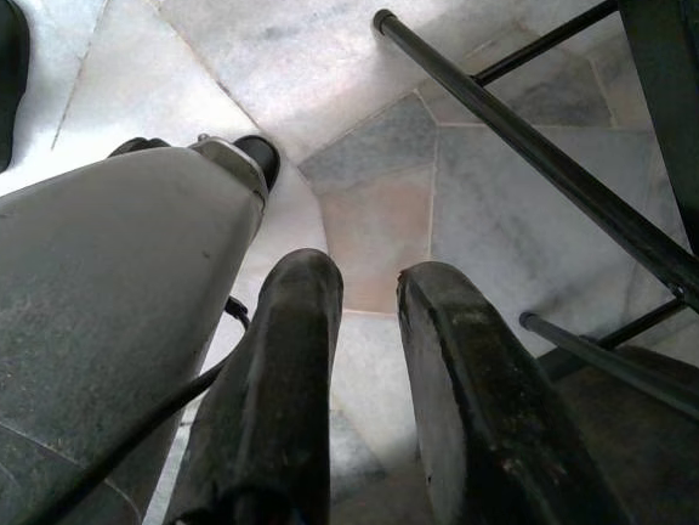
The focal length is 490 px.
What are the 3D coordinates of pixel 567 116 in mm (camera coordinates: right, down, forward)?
(276, -187, 619)

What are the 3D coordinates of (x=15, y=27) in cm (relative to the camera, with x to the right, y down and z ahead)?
(-36.7, -25.8, 52.5)

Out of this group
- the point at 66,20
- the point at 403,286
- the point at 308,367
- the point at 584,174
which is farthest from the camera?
the point at 66,20

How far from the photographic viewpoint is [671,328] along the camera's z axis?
70.1 centimetres

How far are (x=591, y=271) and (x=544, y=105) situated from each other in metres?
0.24

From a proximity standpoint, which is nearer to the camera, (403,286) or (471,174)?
(403,286)

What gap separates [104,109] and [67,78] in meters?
0.05

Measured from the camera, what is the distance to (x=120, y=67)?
55.5 cm

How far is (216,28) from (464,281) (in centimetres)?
56.8

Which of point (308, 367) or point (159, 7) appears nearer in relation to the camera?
point (308, 367)

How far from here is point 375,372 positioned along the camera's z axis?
703 millimetres

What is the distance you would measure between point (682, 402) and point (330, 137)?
0.45 meters

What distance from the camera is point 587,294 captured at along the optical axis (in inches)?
27.63

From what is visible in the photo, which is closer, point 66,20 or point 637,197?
point 66,20

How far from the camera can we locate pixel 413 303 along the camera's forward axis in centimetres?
8.7

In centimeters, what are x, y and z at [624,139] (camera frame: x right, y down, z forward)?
(35.7, -16.1, 63.3)

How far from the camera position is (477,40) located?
1.937 feet

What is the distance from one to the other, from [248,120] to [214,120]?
0.04 metres

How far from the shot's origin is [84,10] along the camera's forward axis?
0.53 m

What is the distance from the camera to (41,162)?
22.72 inches

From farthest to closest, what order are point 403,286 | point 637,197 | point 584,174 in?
1. point 637,197
2. point 584,174
3. point 403,286

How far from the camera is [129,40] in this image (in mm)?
548

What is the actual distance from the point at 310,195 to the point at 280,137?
0.261 feet
